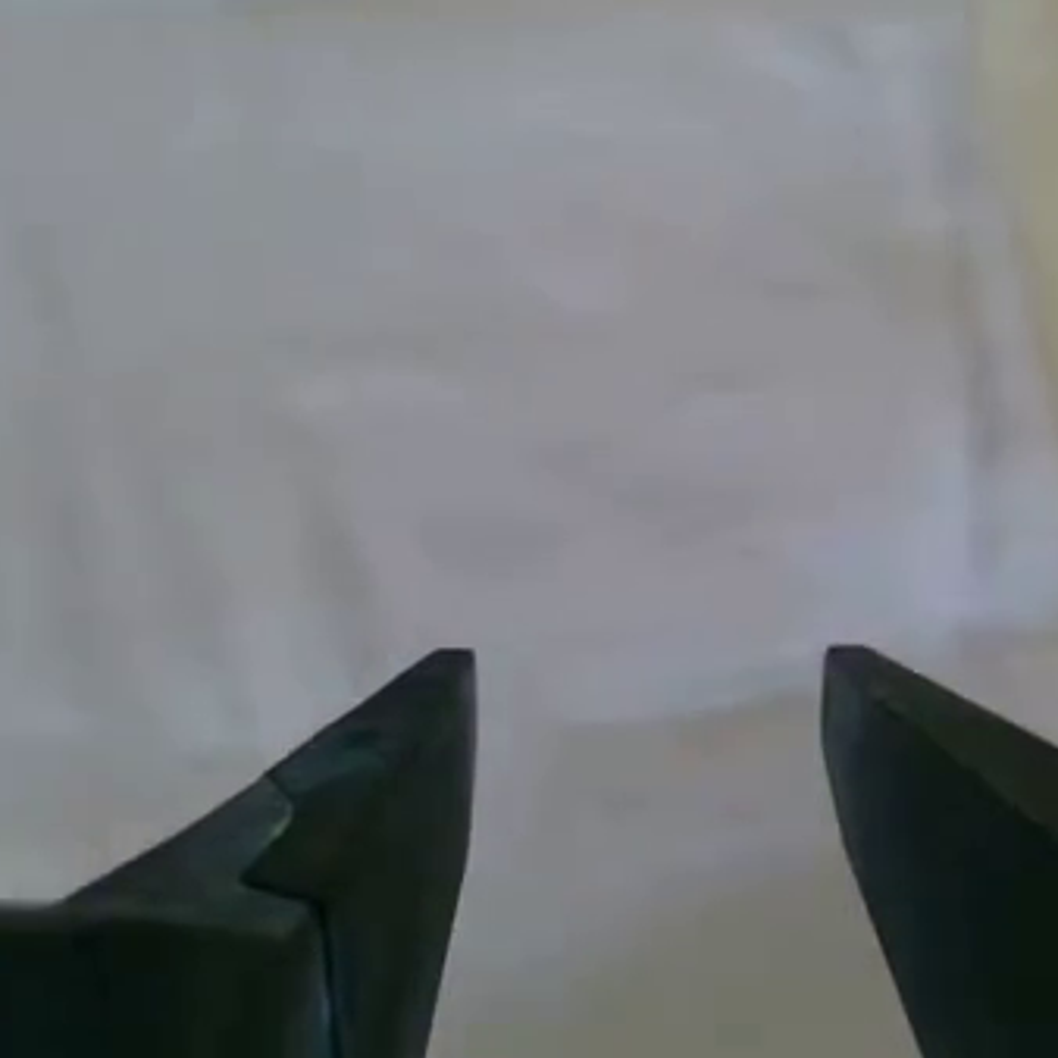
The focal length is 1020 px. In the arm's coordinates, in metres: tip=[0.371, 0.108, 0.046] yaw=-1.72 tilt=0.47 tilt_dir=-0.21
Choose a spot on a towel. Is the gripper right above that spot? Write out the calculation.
Towel: at (345, 345)
Where the gripper would land: (617, 684)
Gap right in the picture: about -0.045 m
Gap up in the picture: about 0.054 m
Picture right, in the arm's axes = (cos(yaw), sin(yaw)) = (cos(-1.72), sin(-1.72)) = (-0.149, -0.989)
Picture up, in the arm's axes = (-sin(yaw), cos(yaw)) = (0.989, -0.149)
Move = gap right * picture right + gap up * picture up = -0.045 * (-0.149, -0.989) + 0.054 * (0.989, -0.149) = (0.060, 0.036) m
Target = tip + move = (0.371, 0.108) + (0.060, 0.036) = (0.431, 0.144) m
Length of the move = sqrt(0.060^2 + 0.036^2) = 0.070 m
Lined up (within 0.02 m)? 0.070 >= 0.02, so no
